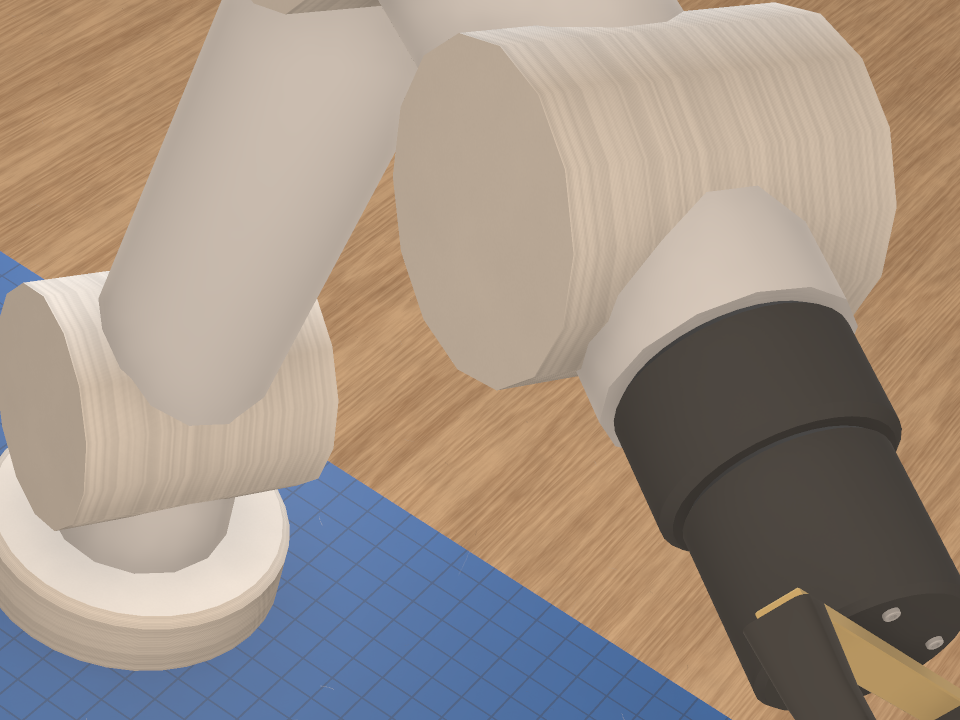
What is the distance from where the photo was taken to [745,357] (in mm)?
702

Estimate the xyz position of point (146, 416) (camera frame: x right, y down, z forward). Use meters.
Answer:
(-0.136, 0.023, 1.038)

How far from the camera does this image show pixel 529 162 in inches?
28.34

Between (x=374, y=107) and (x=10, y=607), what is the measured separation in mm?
346

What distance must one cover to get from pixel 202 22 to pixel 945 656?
113.9 cm

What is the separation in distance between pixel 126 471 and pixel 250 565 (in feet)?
0.362

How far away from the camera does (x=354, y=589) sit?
118.6cm

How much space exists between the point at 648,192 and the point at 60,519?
43.0 cm

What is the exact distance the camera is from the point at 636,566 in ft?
7.979

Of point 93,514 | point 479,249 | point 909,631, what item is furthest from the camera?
point 93,514

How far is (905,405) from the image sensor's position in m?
2.714

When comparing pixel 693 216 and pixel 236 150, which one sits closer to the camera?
pixel 693 216

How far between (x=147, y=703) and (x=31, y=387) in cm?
14.8

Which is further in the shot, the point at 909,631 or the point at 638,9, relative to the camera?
the point at 638,9

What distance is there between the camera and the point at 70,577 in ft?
3.620

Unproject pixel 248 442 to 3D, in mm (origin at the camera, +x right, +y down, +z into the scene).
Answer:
(-97, 35, 1067)

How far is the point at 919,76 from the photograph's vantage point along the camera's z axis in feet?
10.575

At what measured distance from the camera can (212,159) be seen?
0.922 meters

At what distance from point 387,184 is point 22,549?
171.0 centimetres

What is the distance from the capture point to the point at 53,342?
1042mm

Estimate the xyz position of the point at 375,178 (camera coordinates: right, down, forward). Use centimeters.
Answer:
(-3.8, -6.7, 93.7)

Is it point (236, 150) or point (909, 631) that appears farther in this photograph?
point (236, 150)

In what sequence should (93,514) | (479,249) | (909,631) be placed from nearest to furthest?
(909,631) → (479,249) → (93,514)
